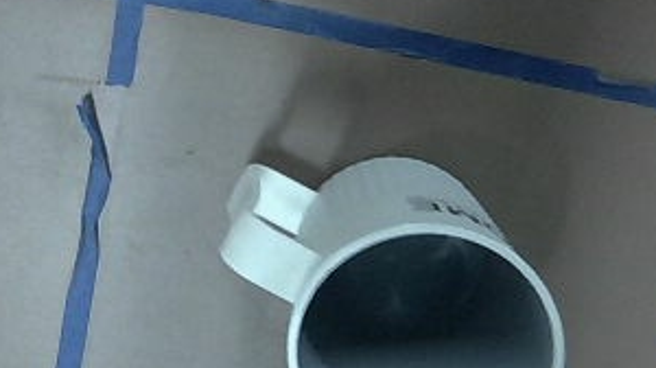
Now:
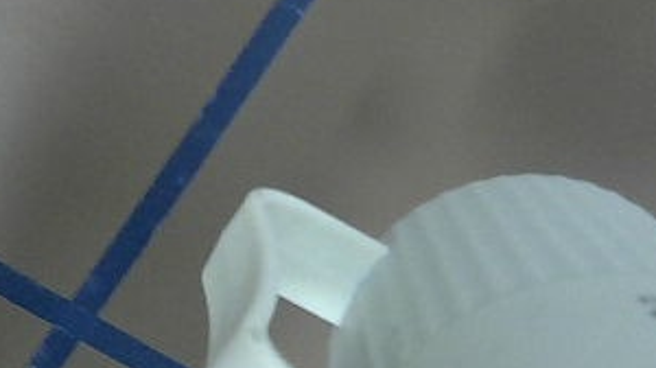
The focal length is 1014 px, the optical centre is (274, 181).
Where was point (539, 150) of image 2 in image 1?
out of view
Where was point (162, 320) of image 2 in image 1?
out of view
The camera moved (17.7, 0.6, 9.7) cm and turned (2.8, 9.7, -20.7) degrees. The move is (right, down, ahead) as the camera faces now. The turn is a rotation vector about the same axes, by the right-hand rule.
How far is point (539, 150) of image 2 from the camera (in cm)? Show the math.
Match in image 1: out of view, so can't triangulate
Depth by eye ≈ 32.6 cm
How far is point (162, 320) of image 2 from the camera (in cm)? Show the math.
Match in image 1: out of view, so can't triangulate
Depth by eye ≈ 32.6 cm
